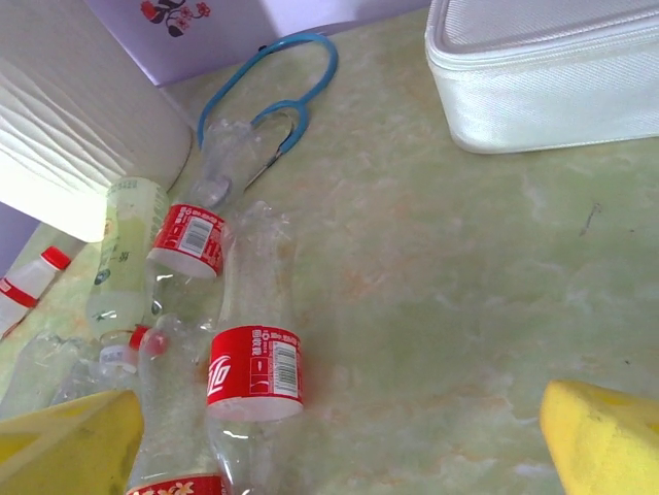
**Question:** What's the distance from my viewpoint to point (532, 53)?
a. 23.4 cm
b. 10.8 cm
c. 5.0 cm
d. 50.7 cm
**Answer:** a

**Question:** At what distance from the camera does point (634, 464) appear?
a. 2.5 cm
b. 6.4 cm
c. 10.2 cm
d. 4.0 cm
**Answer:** b

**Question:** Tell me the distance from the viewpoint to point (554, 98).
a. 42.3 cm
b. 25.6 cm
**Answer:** b

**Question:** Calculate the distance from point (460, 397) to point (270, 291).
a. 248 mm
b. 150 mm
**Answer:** b

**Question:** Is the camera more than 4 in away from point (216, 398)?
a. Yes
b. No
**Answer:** a

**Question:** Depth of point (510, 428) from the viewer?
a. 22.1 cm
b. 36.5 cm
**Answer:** a

